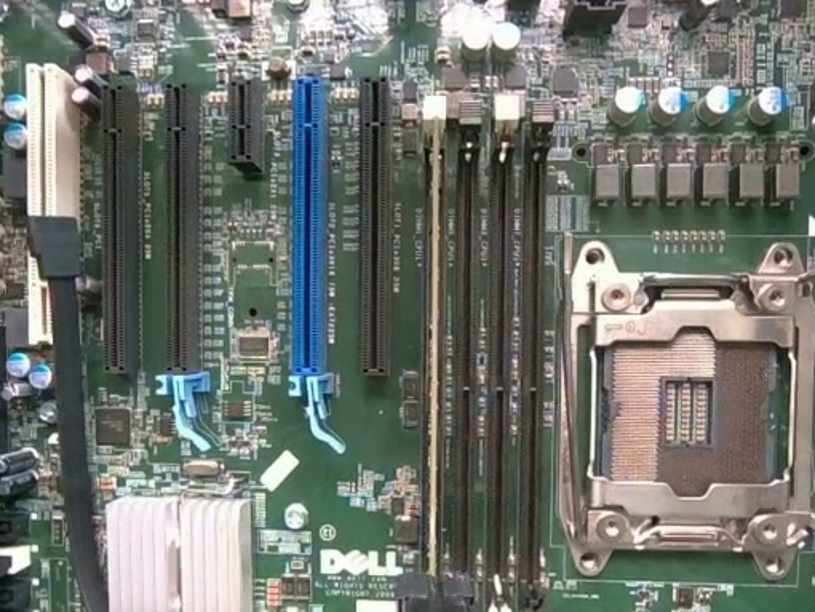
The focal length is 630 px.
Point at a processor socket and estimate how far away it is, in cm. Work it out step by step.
Position in the image: (684, 453)
Edge pixels: (689, 275), (689, 550)
Size in the image = 550 − 275 = 275 px
Actual size ≈ 8.3 cm
Depth = focal length × actual size ÷ size in the image = 630 × 8.3 ÷ 275 = 19.0 cm
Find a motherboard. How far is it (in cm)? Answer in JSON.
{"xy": [446, 299], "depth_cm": 19.5}
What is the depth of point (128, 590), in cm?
19.8
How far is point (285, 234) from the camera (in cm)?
20.0
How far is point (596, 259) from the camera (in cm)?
19.4
